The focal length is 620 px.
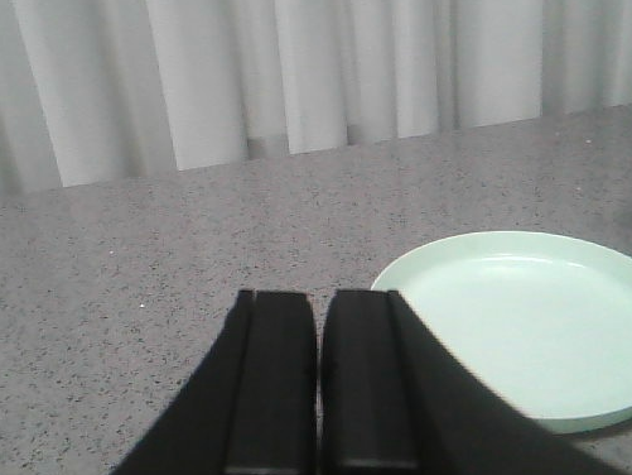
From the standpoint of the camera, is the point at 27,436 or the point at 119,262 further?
the point at 119,262

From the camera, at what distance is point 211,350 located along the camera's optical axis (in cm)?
9.5

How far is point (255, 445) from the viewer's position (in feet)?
0.252

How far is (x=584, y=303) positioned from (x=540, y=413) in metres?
0.105

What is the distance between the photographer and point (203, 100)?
68.6 cm

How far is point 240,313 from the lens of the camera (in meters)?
0.106

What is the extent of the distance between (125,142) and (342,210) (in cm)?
30.4

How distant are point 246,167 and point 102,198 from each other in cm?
15.6

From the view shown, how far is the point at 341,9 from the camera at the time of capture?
0.679 metres

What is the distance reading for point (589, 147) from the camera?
63.1cm

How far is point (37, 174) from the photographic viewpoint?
73.6cm

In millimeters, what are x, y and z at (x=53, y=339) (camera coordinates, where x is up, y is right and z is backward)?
(-70, -182, -441)

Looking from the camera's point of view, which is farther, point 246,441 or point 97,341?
point 97,341

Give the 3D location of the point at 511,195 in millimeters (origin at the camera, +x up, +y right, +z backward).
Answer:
(38, 175, -552)

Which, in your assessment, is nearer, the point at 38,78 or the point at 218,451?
the point at 218,451

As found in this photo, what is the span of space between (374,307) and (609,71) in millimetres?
737

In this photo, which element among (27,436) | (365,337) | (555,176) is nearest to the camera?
(365,337)

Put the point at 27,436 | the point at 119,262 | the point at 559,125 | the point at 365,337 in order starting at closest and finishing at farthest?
the point at 365,337 < the point at 27,436 < the point at 119,262 < the point at 559,125

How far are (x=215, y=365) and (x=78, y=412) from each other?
31.7cm

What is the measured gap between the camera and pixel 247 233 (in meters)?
0.548

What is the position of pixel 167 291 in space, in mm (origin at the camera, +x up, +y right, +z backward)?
(-41, -114, -479)

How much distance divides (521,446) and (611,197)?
0.514 metres

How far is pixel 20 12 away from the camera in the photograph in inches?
24.07
